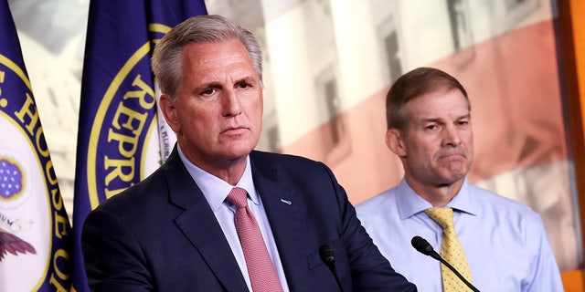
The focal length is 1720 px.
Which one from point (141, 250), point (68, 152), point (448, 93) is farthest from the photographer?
point (68, 152)

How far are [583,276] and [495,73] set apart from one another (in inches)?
44.0

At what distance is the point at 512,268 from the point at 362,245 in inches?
83.3

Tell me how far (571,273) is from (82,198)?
9.93 ft

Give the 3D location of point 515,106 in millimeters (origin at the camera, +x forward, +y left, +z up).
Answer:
(8766, -1142, 203)

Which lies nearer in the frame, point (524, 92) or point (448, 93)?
point (448, 93)

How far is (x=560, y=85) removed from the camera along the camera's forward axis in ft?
28.9

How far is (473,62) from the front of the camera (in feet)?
28.3

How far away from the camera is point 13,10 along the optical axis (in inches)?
296

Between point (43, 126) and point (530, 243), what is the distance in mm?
2338

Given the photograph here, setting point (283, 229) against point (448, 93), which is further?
point (448, 93)

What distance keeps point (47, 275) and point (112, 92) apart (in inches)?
32.3

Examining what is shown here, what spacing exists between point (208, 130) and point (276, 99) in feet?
14.1

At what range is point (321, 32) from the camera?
822 cm

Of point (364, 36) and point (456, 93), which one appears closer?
point (456, 93)

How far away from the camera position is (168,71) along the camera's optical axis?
3914mm

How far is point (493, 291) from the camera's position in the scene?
5.98 metres

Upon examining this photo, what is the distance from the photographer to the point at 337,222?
4039 millimetres

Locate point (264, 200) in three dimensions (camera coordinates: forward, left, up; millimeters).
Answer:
(3959, 64, -126)

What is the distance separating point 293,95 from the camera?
26.6 ft

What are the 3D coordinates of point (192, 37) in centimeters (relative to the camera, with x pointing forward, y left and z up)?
(385, 22, 24)

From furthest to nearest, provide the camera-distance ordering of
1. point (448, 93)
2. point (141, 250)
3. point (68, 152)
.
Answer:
point (68, 152) → point (448, 93) → point (141, 250)

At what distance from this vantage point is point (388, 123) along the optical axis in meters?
6.70
